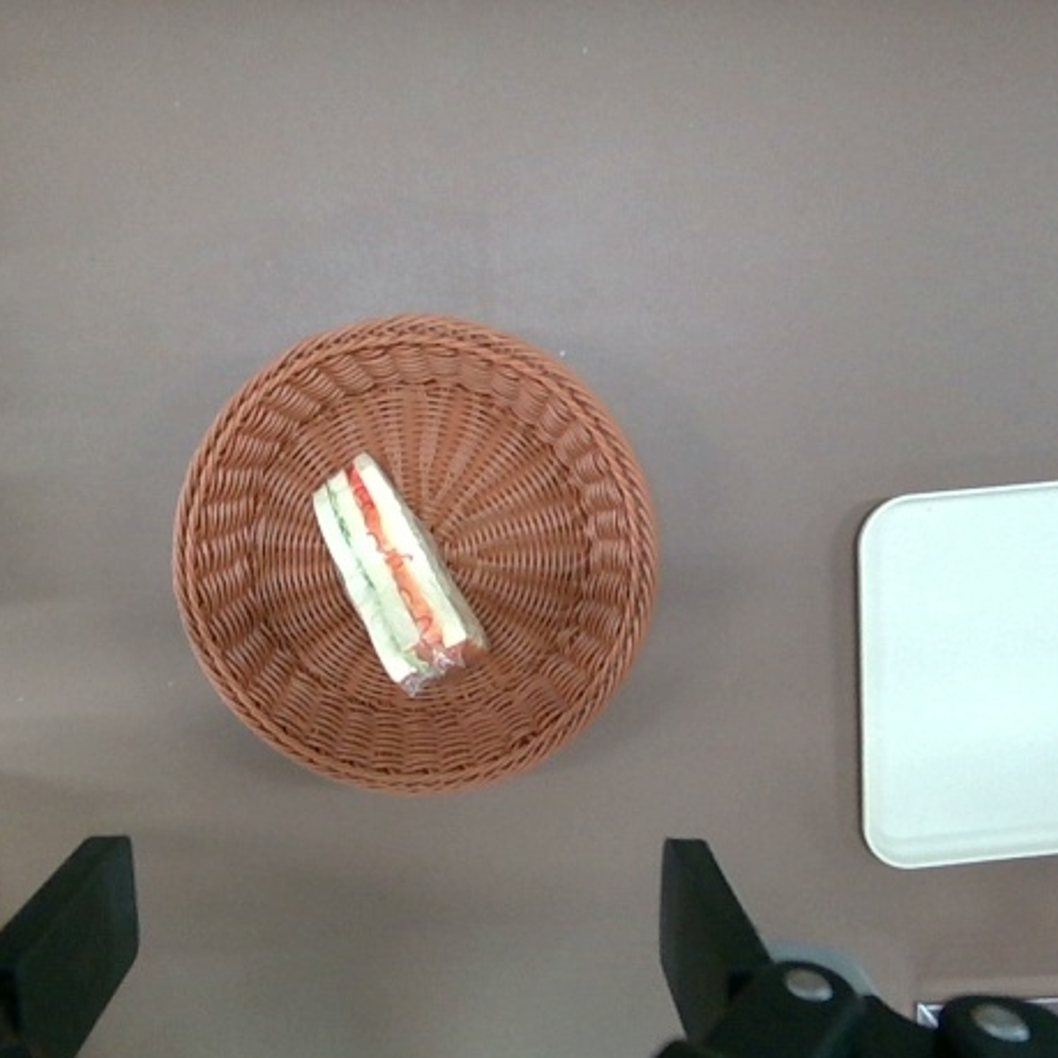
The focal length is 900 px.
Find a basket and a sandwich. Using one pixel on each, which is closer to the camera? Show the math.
Basket: at (247, 625), depth ≈ 57.8 cm
Sandwich: at (395, 577), depth ≈ 50.2 cm
Compare the depths: 50.2 < 57.8
Closer to the camera: sandwich
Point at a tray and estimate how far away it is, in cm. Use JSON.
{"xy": [1043, 667], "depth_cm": 60.8}
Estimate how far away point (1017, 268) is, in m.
0.56
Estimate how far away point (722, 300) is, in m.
0.57
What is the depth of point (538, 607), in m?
0.59
